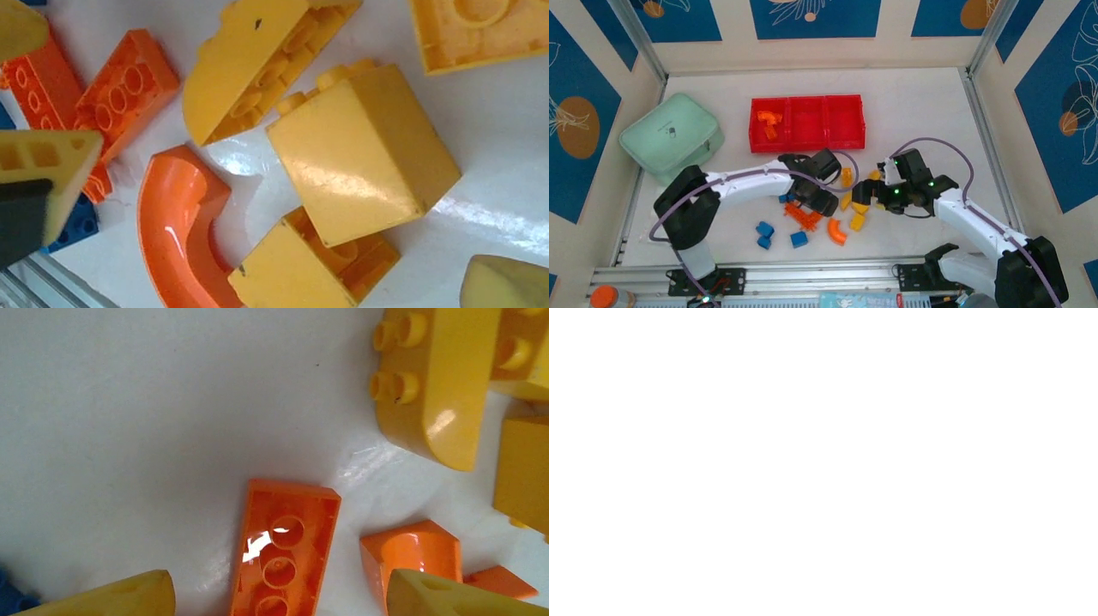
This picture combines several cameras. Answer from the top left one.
What's the sideways correction so the jaws line up with the orange arch seen at (181, 251)?
=> 1.9 cm to the left.
What distance separates the orange arch seen at (181, 251) from the camera?
=> Looks like 20.2 cm.
